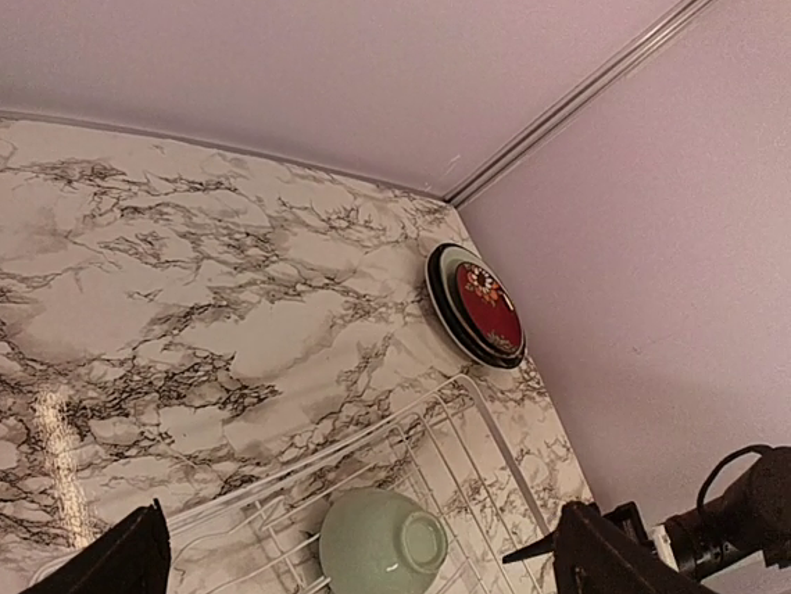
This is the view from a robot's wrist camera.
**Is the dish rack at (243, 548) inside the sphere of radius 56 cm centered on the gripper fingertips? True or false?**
true

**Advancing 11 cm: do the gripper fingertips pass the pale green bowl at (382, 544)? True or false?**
false

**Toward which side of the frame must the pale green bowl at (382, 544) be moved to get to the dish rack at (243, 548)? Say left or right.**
left

